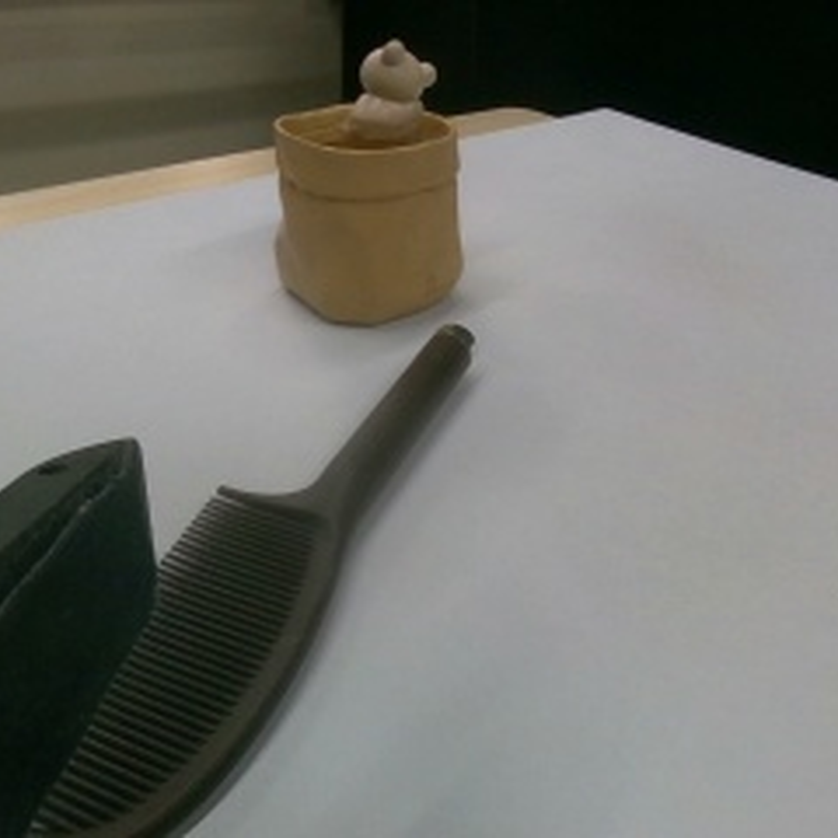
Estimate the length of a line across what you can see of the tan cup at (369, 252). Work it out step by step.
Physical size ≈ 7.4 cm
Endpoints: (367, 144), (371, 322)
Size in the image = √((371 − 367)² + (322 − 144)²) = 178 px
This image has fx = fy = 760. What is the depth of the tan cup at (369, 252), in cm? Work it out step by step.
Depth = focal length × physical size / size in the image = 760 × 7.4 / 178 = 31.6 cm
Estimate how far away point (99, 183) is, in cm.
49.9
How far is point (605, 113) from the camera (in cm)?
67.6
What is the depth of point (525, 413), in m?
0.291
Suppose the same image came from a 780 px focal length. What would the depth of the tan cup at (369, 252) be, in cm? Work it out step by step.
Depth = focal length × physical size / size in the image = 780 × 7.4 / 178 = 32.4 cm
